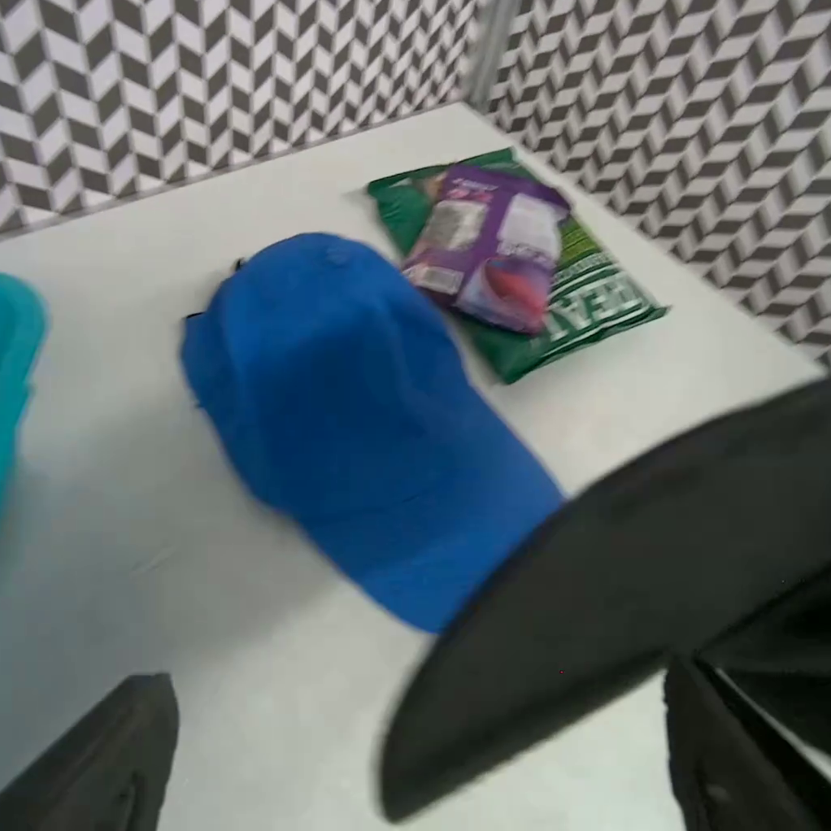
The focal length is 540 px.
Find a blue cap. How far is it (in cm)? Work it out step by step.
Position in the image: (345, 414)
Edges: (277, 513), (449, 334)
Apparent size = sqrt((449 - 277)^2 + (513 - 334)^2) = 248 px
True size: about 16.6 cm
Depth = focal length * true size / apparent size = 540 * 16.6 / 248 = 36.1 cm
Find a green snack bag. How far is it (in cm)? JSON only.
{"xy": [584, 312], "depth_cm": 46.5}
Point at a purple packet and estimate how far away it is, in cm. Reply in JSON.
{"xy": [490, 251], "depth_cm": 47.3}
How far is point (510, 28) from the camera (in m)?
0.690
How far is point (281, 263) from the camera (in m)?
0.344
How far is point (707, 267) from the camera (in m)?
0.636
